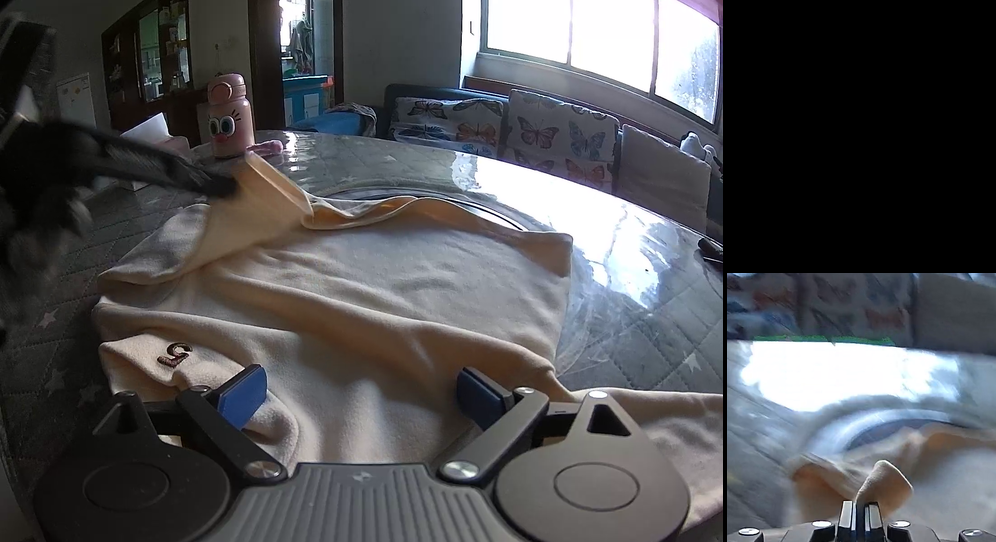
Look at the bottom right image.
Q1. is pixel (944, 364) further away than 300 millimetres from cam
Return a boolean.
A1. True

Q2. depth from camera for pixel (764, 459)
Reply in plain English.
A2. I'd estimate 279 millimetres.

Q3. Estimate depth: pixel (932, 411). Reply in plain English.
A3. I'd estimate 402 millimetres.

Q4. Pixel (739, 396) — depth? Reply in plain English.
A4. About 365 millimetres from the camera.

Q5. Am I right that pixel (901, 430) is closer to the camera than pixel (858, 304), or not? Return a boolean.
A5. True

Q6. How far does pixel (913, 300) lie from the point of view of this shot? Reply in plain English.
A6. The camera is 1789 millimetres from pixel (913, 300).

